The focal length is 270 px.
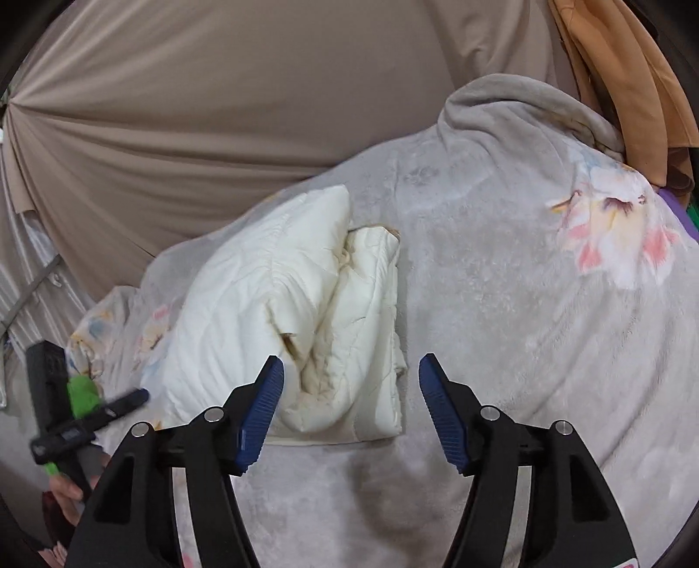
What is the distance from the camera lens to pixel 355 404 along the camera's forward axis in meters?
0.180

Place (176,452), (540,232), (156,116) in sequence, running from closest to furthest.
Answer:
(176,452) < (540,232) < (156,116)

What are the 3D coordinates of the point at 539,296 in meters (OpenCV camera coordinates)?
(0.170, 0.005, 0.199)

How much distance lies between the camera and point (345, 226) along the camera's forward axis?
0.257m

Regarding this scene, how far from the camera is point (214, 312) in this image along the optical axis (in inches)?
8.00

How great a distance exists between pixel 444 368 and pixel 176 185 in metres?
0.674

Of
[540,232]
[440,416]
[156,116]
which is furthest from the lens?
[156,116]

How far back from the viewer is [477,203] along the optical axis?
302 millimetres

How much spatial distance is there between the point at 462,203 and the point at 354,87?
340mm

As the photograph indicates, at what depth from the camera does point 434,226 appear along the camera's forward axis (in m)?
0.315

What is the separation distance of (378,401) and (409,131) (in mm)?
544

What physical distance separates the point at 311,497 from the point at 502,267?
0.272m

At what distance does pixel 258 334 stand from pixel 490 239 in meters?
0.247

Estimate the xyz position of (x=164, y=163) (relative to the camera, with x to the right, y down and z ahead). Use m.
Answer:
(-0.432, -0.300, 0.469)

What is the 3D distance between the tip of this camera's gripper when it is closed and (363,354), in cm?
6.0

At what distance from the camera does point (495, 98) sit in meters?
0.335

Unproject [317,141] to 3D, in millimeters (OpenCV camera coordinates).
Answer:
(-68, -320, 512)

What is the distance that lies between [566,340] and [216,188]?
0.693 metres

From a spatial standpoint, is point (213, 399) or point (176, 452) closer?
point (176, 452)

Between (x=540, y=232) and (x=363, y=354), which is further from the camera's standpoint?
(x=540, y=232)

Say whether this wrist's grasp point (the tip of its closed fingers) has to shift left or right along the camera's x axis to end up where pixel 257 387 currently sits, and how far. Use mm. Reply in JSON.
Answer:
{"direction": "left", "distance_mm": 34}

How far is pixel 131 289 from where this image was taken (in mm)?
732

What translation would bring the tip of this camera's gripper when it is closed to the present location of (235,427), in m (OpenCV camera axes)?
(-0.036, 0.005, -0.059)

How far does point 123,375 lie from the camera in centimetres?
49.5

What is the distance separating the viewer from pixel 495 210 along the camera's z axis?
0.921 ft

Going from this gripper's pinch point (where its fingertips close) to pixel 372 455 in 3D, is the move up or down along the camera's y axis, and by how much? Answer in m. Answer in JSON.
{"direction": "down", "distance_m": 0.089}

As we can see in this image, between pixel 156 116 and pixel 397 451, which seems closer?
pixel 397 451
